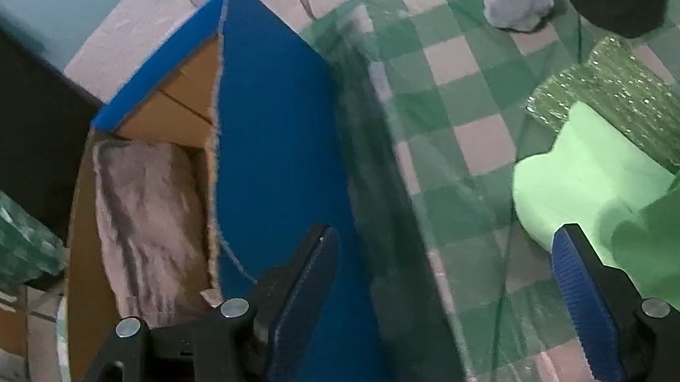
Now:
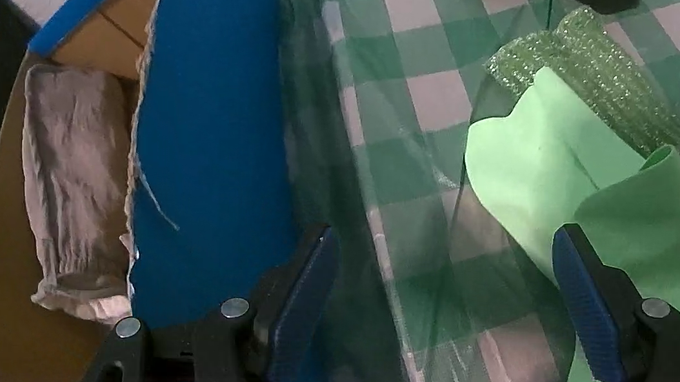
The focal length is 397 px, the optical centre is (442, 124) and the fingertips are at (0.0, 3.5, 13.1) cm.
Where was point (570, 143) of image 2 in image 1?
[606, 171]
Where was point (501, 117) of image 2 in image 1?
[543, 153]
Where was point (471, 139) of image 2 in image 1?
[517, 178]
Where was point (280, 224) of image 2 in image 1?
[350, 270]
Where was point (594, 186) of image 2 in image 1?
[629, 210]
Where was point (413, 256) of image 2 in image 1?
[472, 290]
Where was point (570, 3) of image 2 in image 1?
[597, 33]
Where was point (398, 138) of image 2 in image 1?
[450, 184]
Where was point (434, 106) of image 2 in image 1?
[481, 151]
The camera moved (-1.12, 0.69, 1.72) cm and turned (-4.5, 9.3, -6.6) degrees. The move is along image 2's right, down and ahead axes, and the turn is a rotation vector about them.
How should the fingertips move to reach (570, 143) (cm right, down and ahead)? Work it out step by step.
Same point in image 1: (606, 171)
Lens distortion: too large to triangulate
Depth ≈ 16.6 cm
Right of the camera = (x - centre x) × depth / focal length = (570 - 442) × 16.6 / 397 = 5.4 cm
Down from the camera = (y - centre y) × depth / focal length = (143 - 124) × 16.6 / 397 = 0.8 cm
Offset = (right, down, depth) - fingertips = (5.4, 0.8, 16.6) - (0.0, 3.5, 13.1) = (5.4, -2.7, 3.5) cm
Between the fingers? no
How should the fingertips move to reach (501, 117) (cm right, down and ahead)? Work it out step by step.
Same point in image 1: (543, 153)
Lens distortion: too large to triangulate
Depth ≈ 20.6 cm
Right of the camera = (x - centre x) × depth / focal length = (501 - 442) × 20.6 / 397 = 3.1 cm
Down from the camera = (y - centre y) × depth / focal length = (117 - 124) × 20.6 / 397 = -0.4 cm
Offset = (right, down, depth) - fingertips = (3.1, -0.4, 20.6) - (0.0, 3.5, 13.1) = (3.1, -3.9, 7.5) cm
Between the fingers? no
